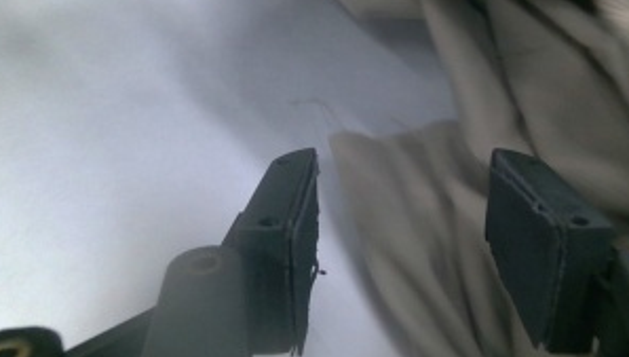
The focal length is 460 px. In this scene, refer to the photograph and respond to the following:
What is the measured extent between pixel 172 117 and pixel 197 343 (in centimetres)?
11.4

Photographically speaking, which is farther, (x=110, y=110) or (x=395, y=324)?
(x=110, y=110)

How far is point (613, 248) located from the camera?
6.5cm

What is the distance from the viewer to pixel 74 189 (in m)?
0.147

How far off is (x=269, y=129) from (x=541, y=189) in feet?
0.295

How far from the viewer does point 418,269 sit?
9.3 cm

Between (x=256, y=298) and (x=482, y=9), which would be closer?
(x=256, y=298)

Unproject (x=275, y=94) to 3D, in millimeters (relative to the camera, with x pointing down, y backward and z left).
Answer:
(-29, -159, 13)

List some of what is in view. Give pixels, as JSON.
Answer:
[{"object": "shorts", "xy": [602, 62]}]

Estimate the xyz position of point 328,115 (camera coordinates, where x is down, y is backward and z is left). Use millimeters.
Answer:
(-20, -147, -5)

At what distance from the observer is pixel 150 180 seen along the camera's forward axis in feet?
0.478

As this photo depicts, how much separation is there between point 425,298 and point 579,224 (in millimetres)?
35

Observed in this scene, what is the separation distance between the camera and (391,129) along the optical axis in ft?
0.436

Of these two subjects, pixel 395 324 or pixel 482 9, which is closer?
pixel 395 324

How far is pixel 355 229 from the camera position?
4.23 inches

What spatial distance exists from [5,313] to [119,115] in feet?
0.218

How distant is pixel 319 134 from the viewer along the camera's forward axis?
141mm

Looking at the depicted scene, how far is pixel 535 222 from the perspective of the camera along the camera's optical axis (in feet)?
0.238
